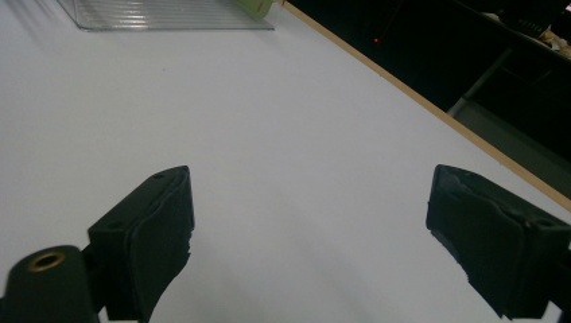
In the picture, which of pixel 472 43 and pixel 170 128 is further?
pixel 472 43

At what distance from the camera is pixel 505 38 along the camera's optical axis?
3.011 ft

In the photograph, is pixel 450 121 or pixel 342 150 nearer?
pixel 342 150

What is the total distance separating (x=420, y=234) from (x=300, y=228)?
103 mm

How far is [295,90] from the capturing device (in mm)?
320

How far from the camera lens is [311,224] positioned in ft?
0.652

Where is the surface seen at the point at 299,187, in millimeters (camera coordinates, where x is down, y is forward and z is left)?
(20, 219, -11)

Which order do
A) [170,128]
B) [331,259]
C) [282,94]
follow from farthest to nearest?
[282,94] → [170,128] → [331,259]

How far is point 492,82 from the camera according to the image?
1444 millimetres

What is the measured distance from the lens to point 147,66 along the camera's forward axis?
0.257m

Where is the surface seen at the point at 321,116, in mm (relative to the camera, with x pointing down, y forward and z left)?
(-46, 301, -37)

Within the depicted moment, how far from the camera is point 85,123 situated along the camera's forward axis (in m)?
0.191

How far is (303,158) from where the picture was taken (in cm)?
24.4

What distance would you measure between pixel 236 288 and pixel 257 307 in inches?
0.57

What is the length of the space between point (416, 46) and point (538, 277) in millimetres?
1909

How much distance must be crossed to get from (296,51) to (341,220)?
0.876 ft

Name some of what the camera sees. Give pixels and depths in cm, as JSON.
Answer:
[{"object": "tray", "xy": [169, 15], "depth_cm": 33.7}]

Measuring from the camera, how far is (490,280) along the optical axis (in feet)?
0.235
